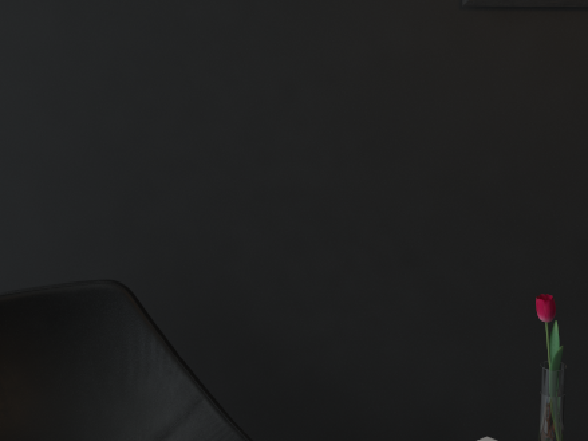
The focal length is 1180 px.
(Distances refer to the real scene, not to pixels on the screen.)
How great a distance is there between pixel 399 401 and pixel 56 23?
1.33m

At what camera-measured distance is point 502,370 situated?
2993 millimetres

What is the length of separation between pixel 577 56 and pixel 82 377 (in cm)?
139

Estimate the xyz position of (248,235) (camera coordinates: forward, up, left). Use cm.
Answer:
(308, -4, 12)

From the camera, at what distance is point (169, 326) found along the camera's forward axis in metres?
3.21

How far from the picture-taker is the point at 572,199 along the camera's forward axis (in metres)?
2.83

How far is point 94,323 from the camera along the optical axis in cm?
287

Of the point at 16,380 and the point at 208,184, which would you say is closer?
the point at 16,380

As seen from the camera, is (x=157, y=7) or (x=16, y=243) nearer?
(x=157, y=7)

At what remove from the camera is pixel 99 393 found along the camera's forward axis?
2834 millimetres

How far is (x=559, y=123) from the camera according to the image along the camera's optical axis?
2795 mm

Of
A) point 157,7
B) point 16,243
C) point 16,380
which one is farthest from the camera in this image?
point 16,243

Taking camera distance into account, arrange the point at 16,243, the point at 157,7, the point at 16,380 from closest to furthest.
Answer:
1. the point at 16,380
2. the point at 157,7
3. the point at 16,243

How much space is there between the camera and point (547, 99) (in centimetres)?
279

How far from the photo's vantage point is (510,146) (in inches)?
112

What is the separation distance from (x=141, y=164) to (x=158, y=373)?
59 cm

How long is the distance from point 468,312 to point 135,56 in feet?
3.50

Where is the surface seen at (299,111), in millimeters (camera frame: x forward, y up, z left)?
(2953, 272, -13)

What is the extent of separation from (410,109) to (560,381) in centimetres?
78

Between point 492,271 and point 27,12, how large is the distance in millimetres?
1371

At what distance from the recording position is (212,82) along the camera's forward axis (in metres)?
2.99

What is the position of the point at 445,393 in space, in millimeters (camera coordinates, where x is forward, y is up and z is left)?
(3048, -441, -386)
